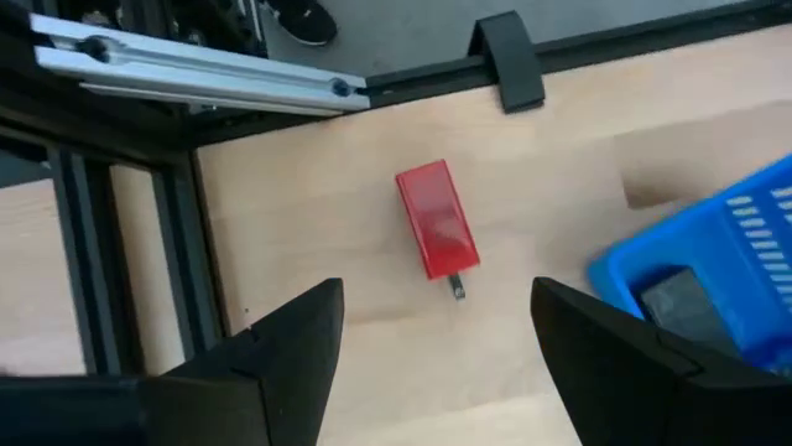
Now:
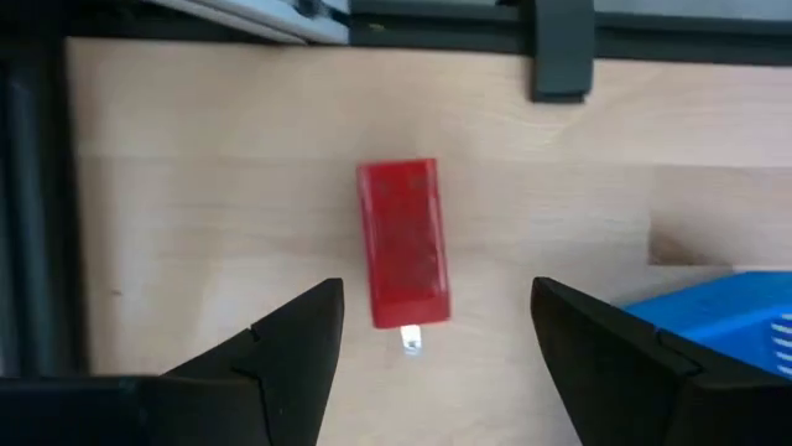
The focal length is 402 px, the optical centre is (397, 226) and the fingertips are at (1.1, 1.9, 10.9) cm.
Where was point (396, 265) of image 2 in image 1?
[433, 233]
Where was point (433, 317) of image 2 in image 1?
[468, 263]
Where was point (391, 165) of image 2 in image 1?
[415, 170]
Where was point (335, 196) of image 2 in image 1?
[385, 208]
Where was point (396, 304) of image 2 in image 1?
[439, 258]
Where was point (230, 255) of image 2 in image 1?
[321, 267]
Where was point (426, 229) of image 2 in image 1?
[448, 206]
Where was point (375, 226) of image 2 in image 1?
[415, 210]
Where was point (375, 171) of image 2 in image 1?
[406, 177]
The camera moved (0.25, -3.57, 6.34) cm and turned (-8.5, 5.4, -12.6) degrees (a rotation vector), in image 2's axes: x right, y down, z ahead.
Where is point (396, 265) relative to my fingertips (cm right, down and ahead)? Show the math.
Match in image 1: (433, 233)
Lens distortion: small
Without the rotation = (433, 233) rotated by (8.5, -5.4, 12.6) degrees = (400, 177)
Shift in y = 177 - 265 = -88 px
Pixels from centre = 177 - 226 = -49 px
Depth = (focal length * move down - pixels from centre * move ahead) / shift = (402 * (-3.57) - (-49) * 6.34) / (-88) = (-1435.14 - (-310.66)) / (-88) = -1124.48 / (-88) = 12.8 cm
Right of the camera = (x - centre x) * depth / focal length = (396 - 397) * 12.8 / 402 = 0.0 cm
Down from the camera = (y - centre y) * depth / focal length = (265 - 226) * 12.8 / 402 = 1.2 cm
From the fingertips = (right, down, depth) - fingertips = (0.0, 1.2, 12.8) - (1.1, 1.9, 10.9) = (-1.1, -0.7, 1.9) cm
If I closed now, would that point be between the fingertips? no
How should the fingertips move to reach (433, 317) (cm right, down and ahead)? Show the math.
Match in image 1: (468, 263)
Lens distortion: small
Without the rotation = (468, 263) rotated by (8.5, -5.4, 12.6) degrees = (426, 214)
Shift in y = 214 - 317 = -103 px
Pixels from centre = 214 - 226 = -12 px
Depth = (focal length * move down - pixels from centre * move ahead) / shift = (402 * (-3.57) - (-12) * 6.34) / (-103) = (-1435.14 - (-76.08)) / (-103) = -1359.06 / (-103) = 13.2 cm
Right of the camera = (x - centre x) * depth / focal length = (433 - 397) * 13.2 / 402 = 1.2 cm
Down from the camera = (y - centre y) * depth / focal length = (317 - 226) * 13.2 / 402 = 3.0 cm
From the fingertips = (right, down, depth) - fingertips = (1.2, 3.0, 13.2) - (1.1, 1.9, 10.9) = (0.1, 1.1, 2.3) cm
If I closed now, would that point be between the fingertips? no
